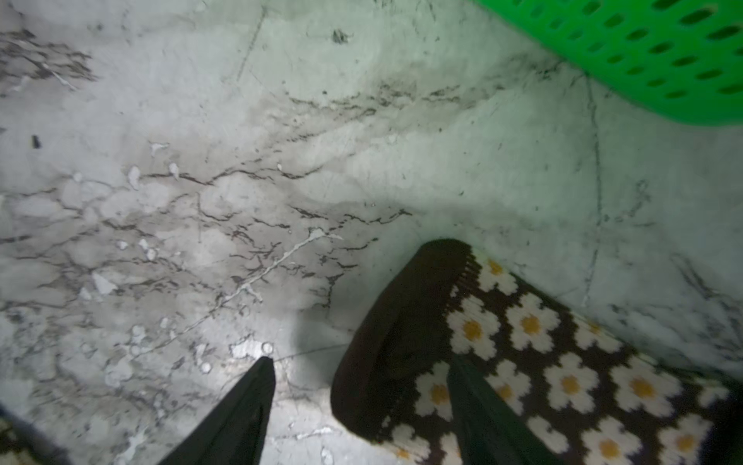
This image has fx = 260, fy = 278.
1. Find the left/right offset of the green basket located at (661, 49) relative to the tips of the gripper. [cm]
right 9.0
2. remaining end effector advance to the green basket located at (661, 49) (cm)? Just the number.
3.1
